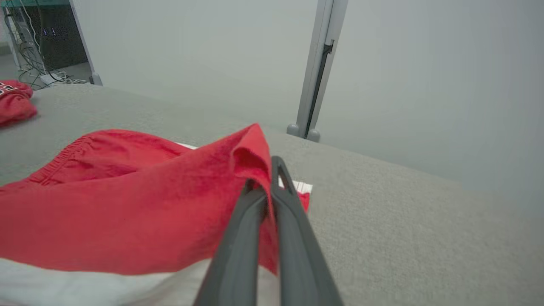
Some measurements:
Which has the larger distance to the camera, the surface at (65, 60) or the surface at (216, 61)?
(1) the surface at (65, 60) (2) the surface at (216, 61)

(1)

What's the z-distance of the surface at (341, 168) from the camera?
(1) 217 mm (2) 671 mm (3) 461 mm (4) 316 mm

(4)

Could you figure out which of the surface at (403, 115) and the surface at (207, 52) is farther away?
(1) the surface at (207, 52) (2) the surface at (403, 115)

(1)

